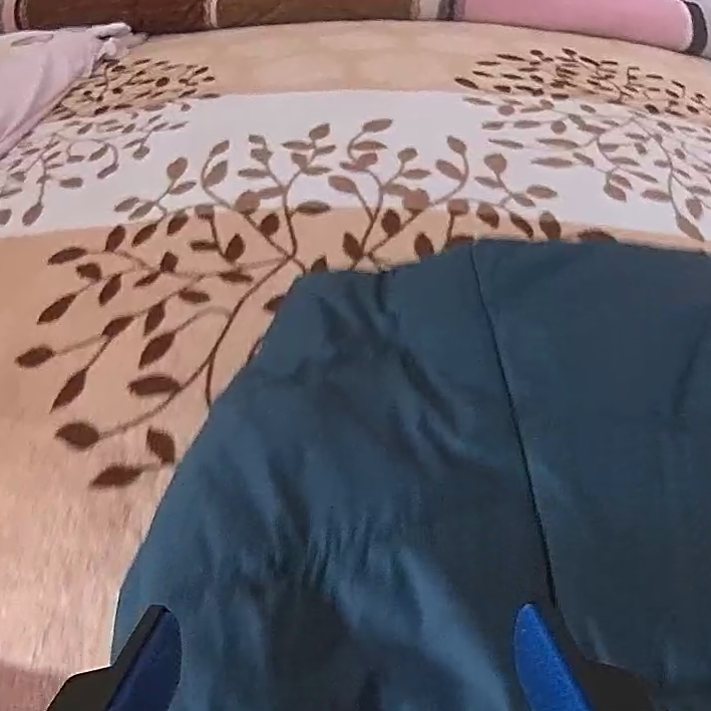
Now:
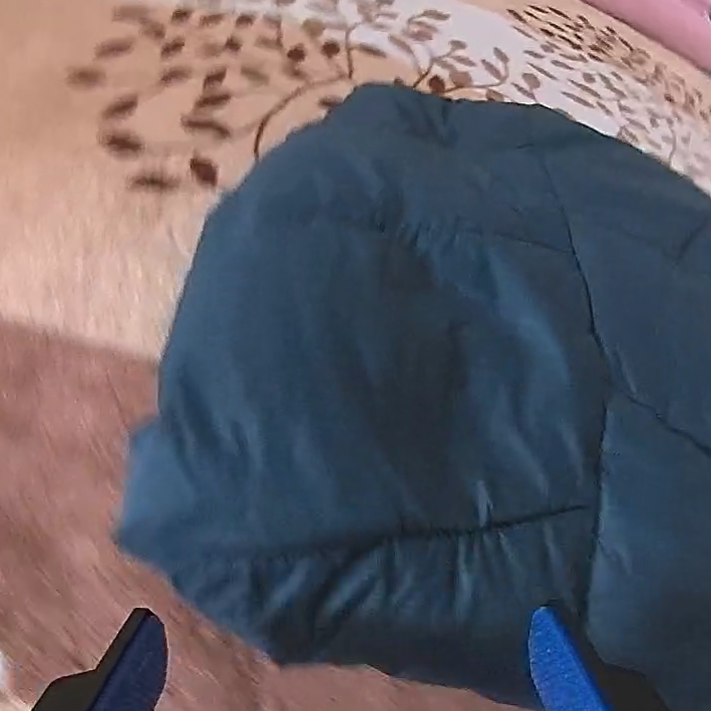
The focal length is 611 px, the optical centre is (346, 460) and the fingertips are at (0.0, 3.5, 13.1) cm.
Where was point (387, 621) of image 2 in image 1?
out of view
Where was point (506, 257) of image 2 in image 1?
[426, 558]
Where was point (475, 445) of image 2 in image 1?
out of view
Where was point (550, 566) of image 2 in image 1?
out of view
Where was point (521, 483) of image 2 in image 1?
out of view
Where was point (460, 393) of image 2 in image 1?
out of view
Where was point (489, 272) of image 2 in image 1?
[409, 586]
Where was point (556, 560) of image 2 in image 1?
out of view
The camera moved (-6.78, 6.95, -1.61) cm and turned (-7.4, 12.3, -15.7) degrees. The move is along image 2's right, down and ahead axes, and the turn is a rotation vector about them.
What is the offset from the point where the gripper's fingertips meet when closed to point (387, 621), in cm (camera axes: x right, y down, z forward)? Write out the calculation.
Same point in image 1: out of view, so can't triangulate
Depth ≈ 14.0 cm
Right of the camera = (x - centre x) * depth / focal length = (387 - 346) * 14.0 / 611 = 0.9 cm
Down from the camera = (y - centre y) * depth / focal length = (621 - 460) * 14.0 / 611 = 3.7 cm
From the fingertips = (right, down, depth) - fingertips = (0.9, 3.7, 14.0) - (0.0, 3.5, 13.1) = (0.9, 0.2, 0.9) cm
If I closed now, would that point be between the fingertips? maybe
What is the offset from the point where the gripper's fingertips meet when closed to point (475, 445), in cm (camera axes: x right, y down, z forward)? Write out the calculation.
Same point in image 1: out of view, so can't triangulate
Depth ≈ 15.3 cm
Right of the camera = (x - centre x) * depth / focal length = (475 - 346) * 15.3 / 611 = 3.2 cm
Down from the camera = (y - centre y) * depth / focal length = (445 - 460) * 15.3 / 611 = -0.4 cm
From the fingertips = (right, down, depth) - fingertips = (3.2, -0.4, 15.3) - (0.0, 3.5, 13.1) = (3.2, -3.9, 2.2) cm
If I closed now, would that point be between the fingertips? no
